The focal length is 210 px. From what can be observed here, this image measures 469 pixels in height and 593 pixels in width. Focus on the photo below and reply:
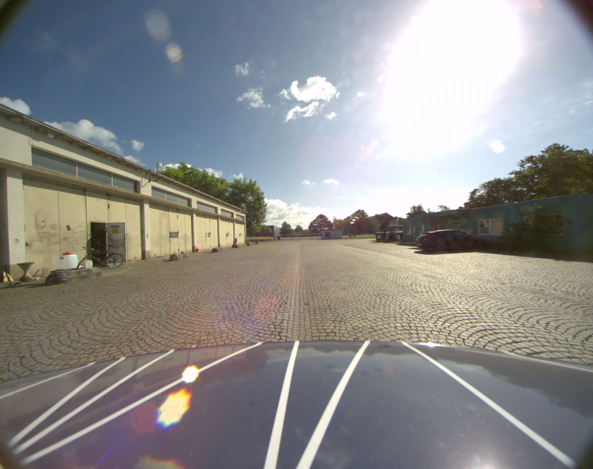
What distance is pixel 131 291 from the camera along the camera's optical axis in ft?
20.4

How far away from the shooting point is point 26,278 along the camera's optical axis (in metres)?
6.80

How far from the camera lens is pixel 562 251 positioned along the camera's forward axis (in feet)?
35.7

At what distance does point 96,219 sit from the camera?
32.8ft

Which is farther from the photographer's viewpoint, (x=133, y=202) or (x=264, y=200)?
(x=264, y=200)

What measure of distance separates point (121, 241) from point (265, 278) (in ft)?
26.9

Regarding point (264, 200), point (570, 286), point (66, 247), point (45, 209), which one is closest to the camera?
point (570, 286)

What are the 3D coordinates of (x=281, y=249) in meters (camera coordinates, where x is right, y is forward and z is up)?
(-1.72, 21.95, -1.38)

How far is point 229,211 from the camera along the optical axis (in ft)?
93.4

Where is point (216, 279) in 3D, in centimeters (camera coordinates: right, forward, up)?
(-303, 775, -158)

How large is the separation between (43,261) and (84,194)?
10.7 ft

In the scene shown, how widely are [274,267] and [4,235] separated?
935 centimetres

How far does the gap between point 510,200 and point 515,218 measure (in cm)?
2934

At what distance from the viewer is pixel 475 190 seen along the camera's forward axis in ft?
125

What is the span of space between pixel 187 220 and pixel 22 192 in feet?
35.0

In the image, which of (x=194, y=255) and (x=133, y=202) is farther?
(x=194, y=255)

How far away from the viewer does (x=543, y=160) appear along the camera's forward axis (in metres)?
32.7

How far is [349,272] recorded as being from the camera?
8.69 m

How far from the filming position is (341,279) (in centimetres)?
734

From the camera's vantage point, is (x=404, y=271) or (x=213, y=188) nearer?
(x=404, y=271)

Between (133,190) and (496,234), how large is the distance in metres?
23.9

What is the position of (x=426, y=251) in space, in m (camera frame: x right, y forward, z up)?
(9.59, 15.55, -1.06)

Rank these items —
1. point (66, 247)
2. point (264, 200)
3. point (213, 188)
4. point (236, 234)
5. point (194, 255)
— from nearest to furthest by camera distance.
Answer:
point (66, 247), point (194, 255), point (236, 234), point (213, 188), point (264, 200)
